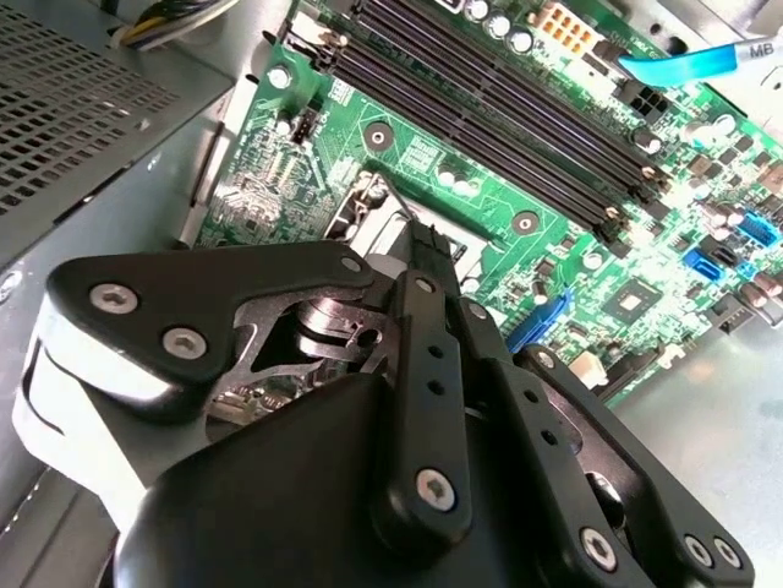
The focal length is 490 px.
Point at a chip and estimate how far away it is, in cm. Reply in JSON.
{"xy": [634, 299], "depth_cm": 23.7}
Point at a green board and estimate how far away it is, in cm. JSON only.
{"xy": [282, 192], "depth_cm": 21.0}
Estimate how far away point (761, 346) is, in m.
0.23
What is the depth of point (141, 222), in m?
0.15
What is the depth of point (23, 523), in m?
0.18
